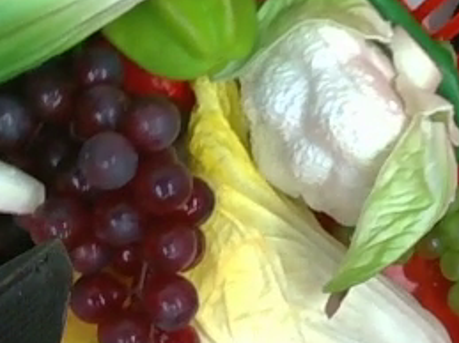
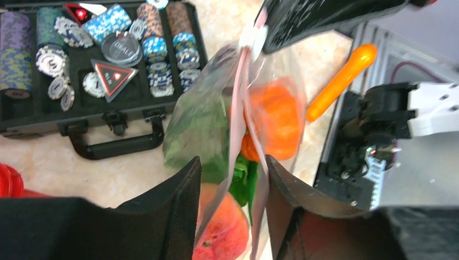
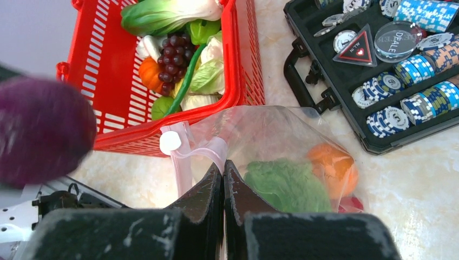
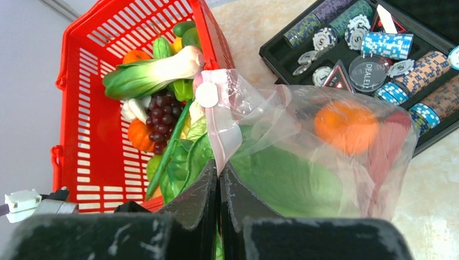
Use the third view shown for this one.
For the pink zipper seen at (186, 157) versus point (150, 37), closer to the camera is the pink zipper seen at (186, 157).
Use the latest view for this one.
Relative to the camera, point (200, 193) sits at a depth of 95 mm.
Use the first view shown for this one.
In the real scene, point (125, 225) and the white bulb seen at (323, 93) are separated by 89 mm, point to point.
